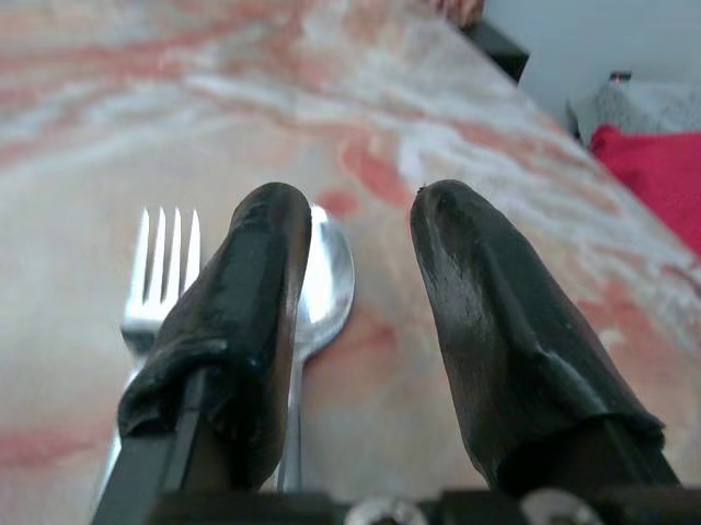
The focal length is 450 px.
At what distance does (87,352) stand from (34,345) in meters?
0.016

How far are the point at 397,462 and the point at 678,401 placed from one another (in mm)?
106

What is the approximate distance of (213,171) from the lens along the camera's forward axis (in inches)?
7.90

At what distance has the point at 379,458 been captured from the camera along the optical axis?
11.9 centimetres

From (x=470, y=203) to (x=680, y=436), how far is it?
12.4 centimetres

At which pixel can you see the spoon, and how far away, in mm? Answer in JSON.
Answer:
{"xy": [317, 287], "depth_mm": 149}

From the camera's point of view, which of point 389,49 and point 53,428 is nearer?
point 53,428

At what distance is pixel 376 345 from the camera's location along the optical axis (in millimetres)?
147

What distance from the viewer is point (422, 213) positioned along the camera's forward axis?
0.096m

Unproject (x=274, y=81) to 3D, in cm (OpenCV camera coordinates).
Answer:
(-4.6, -11.0, 27.5)

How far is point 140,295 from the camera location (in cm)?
14.4

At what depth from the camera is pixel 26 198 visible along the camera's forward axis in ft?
0.566

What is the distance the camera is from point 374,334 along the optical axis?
0.492 feet

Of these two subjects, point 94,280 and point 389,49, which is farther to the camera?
point 389,49

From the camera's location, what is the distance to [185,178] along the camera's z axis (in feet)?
0.637

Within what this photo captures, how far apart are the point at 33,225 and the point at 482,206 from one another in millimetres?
164

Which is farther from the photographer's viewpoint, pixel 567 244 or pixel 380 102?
pixel 380 102

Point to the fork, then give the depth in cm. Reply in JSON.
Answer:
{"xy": [153, 284], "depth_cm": 14.7}

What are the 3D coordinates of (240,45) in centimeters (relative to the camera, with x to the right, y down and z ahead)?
(-7.7, -15.0, 31.0)
